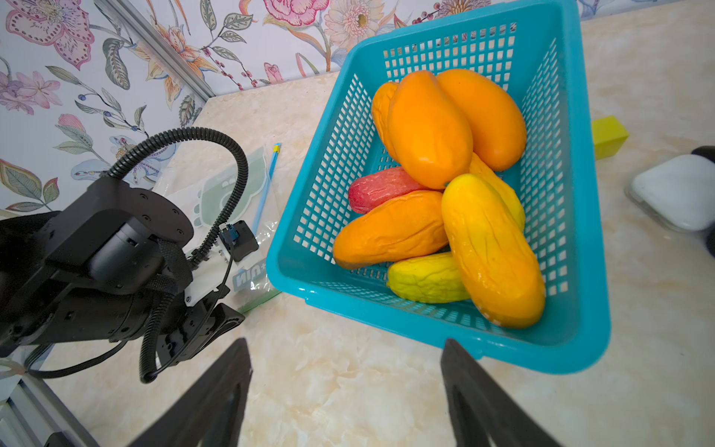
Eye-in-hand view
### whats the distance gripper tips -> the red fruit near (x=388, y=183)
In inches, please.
9 in in a straight line.

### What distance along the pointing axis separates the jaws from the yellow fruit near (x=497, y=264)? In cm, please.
9 cm from the fingertips.

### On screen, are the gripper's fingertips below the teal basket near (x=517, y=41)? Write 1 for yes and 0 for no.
1.

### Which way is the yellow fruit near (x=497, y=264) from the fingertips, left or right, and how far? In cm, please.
It's 11 cm to the right.

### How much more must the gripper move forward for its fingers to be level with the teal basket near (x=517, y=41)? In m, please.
0.29 m from the fingertips.

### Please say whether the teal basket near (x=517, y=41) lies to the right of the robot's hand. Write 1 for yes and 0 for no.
1

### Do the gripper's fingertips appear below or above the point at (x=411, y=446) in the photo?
The gripper's fingertips appear above the point at (x=411, y=446) in the photo.

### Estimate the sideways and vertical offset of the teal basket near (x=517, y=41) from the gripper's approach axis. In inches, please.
Go 8 in to the right and 5 in up.

